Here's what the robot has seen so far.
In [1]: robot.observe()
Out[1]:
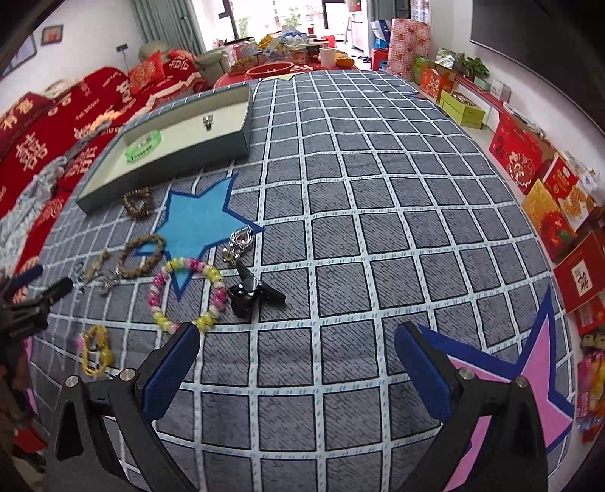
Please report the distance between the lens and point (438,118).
That's 10.2 inches.
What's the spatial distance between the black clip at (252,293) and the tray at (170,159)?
Around 7.7 inches.
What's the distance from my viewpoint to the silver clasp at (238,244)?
Around 6.9 inches.
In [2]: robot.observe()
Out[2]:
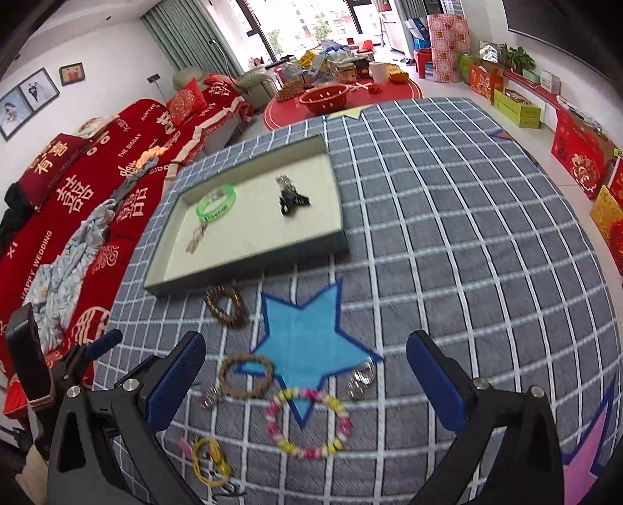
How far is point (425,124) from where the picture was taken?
The depth is 12.5 inches.
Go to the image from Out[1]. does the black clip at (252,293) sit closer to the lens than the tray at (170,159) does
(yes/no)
Yes
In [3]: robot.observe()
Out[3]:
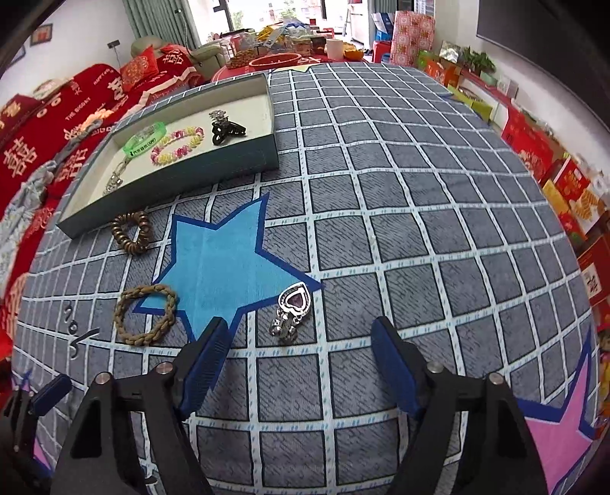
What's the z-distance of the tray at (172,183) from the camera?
It's about 7.0 inches away.
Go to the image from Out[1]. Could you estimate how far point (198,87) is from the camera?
I'd estimate 67.4 inches.
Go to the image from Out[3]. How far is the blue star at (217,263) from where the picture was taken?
I'd estimate 6.0 inches.
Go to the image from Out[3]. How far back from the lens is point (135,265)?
That's 6.4 inches.
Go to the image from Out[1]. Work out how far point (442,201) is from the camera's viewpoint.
7.1 inches or so.
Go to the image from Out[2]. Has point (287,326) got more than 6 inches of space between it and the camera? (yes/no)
Yes
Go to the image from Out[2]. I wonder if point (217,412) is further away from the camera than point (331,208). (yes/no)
No
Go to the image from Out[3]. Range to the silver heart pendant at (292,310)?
Roughly 5.0 inches from the viewpoint.
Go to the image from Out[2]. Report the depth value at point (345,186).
Somewhere near 11.6 inches.
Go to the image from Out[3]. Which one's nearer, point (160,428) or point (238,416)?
Should be point (160,428).
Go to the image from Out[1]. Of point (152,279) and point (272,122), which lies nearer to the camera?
Pretty sure it's point (152,279).
